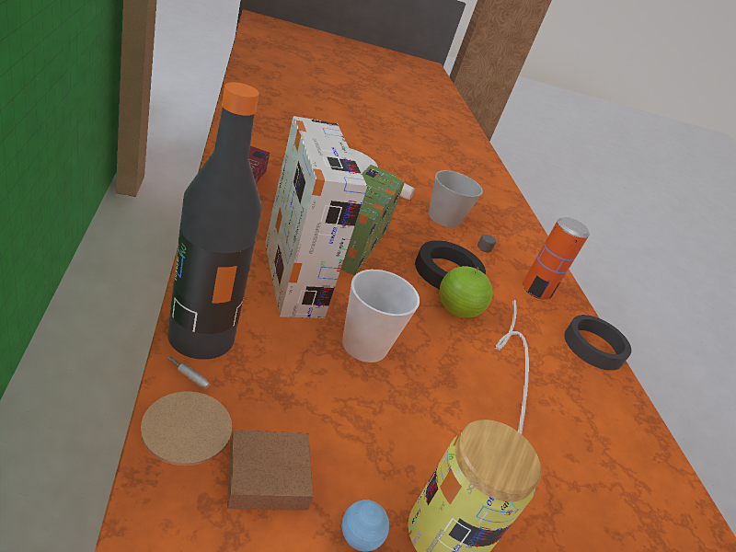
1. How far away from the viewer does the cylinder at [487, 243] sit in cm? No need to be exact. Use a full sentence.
The cylinder at [487, 243] has a depth from the camera of 102 centimeters.
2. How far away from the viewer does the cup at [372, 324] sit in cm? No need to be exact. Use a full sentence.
The cup at [372, 324] has a depth from the camera of 67 centimeters.
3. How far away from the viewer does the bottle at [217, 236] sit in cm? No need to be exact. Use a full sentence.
The bottle at [217, 236] has a depth from the camera of 55 centimeters.
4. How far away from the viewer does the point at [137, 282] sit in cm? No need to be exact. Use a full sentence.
The point at [137, 282] has a depth from the camera of 170 centimeters.
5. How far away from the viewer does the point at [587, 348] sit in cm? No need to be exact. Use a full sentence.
The point at [587, 348] has a depth from the camera of 85 centimeters.
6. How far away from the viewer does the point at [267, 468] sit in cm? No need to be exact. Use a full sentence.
The point at [267, 468] has a depth from the camera of 54 centimeters.
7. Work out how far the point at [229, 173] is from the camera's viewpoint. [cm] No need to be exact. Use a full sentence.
In this image, the depth of the point at [229, 173] is roughly 53 centimeters.
